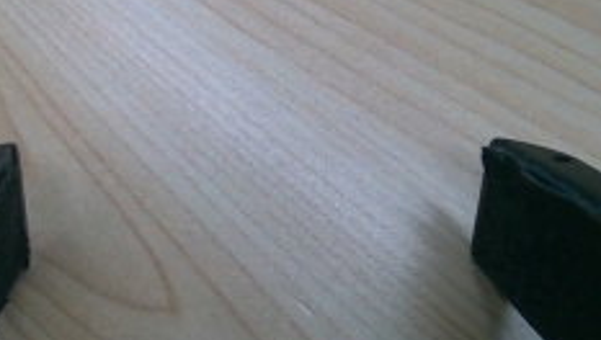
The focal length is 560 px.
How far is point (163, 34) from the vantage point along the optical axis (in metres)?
0.121

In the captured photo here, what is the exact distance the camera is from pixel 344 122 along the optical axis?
0.119 m

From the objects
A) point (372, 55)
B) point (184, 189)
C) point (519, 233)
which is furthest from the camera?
point (372, 55)

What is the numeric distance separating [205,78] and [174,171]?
0.074ft

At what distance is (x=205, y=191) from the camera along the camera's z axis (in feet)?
0.351

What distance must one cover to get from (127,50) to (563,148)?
0.093 m

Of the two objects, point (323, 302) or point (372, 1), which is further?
point (372, 1)

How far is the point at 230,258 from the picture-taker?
0.336 ft

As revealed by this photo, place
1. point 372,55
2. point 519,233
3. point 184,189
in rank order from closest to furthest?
1. point 519,233
2. point 184,189
3. point 372,55

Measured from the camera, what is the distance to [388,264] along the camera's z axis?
0.107 metres

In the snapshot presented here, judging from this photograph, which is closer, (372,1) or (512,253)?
(512,253)

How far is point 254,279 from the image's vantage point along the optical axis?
4.00 inches

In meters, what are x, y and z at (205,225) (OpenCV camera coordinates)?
(-0.018, 0.010, 0.104)

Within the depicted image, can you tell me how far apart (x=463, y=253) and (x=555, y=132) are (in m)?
0.035

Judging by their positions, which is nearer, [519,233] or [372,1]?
[519,233]

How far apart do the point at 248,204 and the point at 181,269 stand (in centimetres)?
1.8

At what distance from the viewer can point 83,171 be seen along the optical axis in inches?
4.12

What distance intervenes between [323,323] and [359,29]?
66 millimetres

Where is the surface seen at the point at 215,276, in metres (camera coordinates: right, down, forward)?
(-0.015, 0.019, 0.101)

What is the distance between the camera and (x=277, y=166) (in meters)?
0.112

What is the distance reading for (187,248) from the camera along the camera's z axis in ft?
0.334

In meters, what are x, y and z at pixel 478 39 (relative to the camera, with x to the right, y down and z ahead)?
(0.039, -0.029, 0.133)
